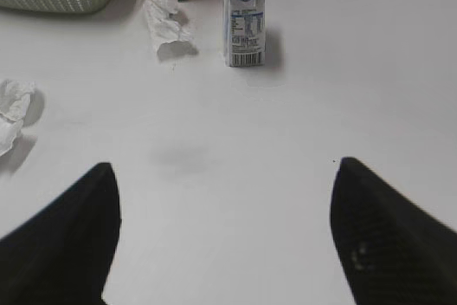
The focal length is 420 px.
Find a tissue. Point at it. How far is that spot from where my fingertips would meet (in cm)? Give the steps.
Where the fingertips would meet: at (227, 195), depth ≈ 12.1 cm
Tissue: at (162, 3), depth ≈ 47.8 cm
Forward = object depth - fingertip depth = 47.8 - 12.1 = 35.7 cm
Right of the fingertips ≈ -7.7 cm
Down from the fingertips ≈ -14.1 cm
Distance = √(forward² + right² + down²) = √(35.7² + (-7.7)² + (-14.1)²) = 39.1 cm
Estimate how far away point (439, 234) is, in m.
0.08
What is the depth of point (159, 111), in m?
0.42
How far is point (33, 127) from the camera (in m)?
0.41
